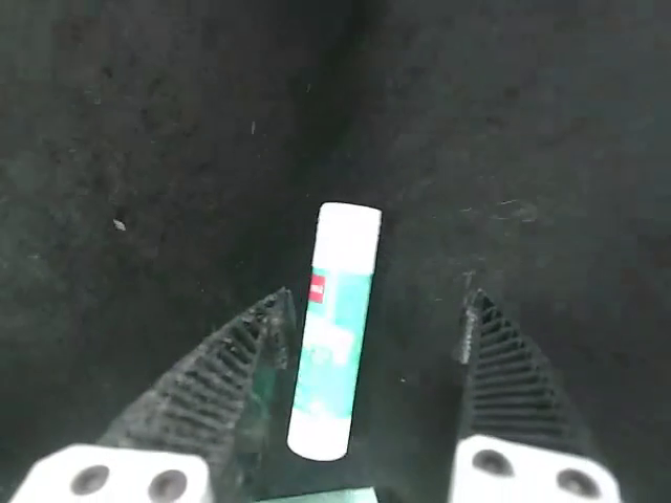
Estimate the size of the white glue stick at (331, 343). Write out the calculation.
Real size ≈ 8.4 cm
Edges: (315, 459), (351, 205)
Size in pixels = sqrt((351 - 315)^2 + (459 - 205)^2) = 257 px
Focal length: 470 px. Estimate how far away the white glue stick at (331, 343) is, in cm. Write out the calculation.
Depth = focal length * real size / size in pixels = 470 * 8.4 / 257 = 15.4 cm
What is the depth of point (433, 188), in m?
0.177
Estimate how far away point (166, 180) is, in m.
0.175
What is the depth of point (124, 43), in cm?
17.7
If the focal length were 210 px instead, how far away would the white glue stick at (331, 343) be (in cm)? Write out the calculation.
Depth = focal length * real size / size in pixels = 210 * 8.4 / 257 = 6.9 cm
